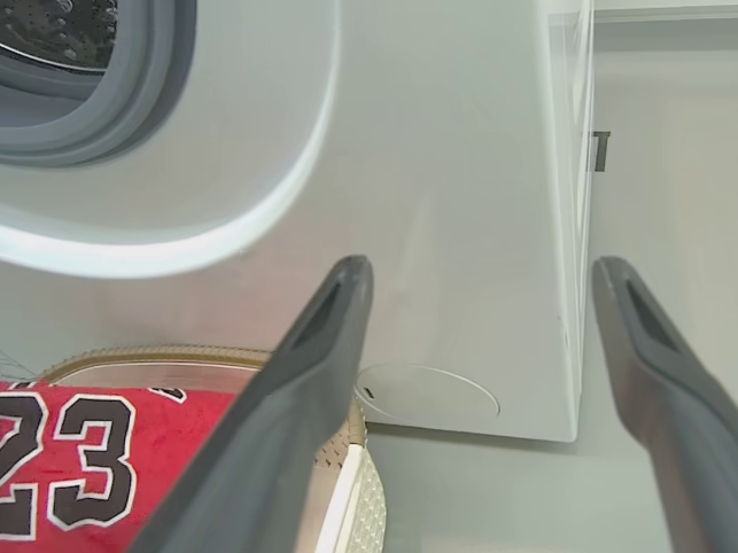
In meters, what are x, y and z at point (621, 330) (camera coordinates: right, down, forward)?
(0.037, 0.008, 0.081)

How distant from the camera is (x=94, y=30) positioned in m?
0.523

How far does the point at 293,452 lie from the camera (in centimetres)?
7.2

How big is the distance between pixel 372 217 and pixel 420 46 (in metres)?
0.094

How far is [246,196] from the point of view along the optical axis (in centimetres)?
30.0

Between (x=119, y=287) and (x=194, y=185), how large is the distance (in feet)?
0.362

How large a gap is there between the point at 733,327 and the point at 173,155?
1.479ft

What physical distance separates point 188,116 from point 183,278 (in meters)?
0.112

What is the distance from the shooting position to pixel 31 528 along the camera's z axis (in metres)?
0.300

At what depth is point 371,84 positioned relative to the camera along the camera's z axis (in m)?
0.204

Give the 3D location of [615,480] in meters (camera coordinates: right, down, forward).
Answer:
(0.179, 0.150, 0.406)

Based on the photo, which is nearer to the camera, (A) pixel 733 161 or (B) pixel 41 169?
(B) pixel 41 169

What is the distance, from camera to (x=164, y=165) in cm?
30.4

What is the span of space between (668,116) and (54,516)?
0.692 meters

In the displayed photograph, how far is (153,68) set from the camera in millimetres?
247

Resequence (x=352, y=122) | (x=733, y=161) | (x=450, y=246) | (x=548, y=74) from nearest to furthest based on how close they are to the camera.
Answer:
(x=548, y=74) → (x=352, y=122) → (x=450, y=246) → (x=733, y=161)

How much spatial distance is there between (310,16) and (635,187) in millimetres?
491

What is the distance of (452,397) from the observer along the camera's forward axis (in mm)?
390

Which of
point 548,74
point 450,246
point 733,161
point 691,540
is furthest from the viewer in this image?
point 733,161

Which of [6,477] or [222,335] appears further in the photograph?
[222,335]

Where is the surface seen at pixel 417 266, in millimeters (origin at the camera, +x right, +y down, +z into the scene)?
(24, -5, 284)

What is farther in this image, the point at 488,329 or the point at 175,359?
the point at 175,359

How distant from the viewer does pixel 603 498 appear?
0.403m
